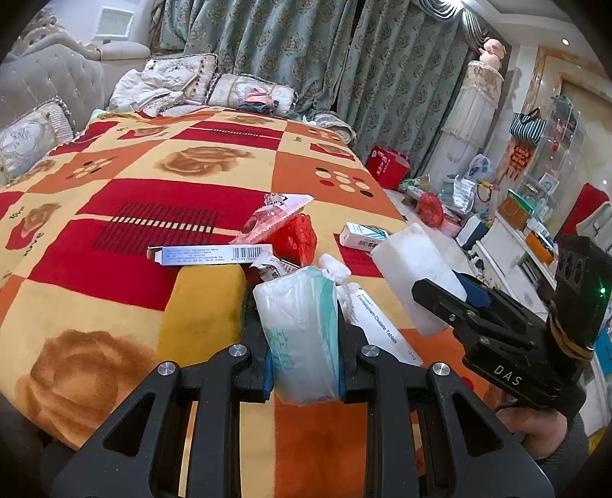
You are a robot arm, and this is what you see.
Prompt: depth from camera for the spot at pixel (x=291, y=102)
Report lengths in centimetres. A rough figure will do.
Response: 150 cm

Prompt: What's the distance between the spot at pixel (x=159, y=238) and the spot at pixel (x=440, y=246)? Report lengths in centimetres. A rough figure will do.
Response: 188 cm

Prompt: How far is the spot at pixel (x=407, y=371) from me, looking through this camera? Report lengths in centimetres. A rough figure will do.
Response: 7 cm

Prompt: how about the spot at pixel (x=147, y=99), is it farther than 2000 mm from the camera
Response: no

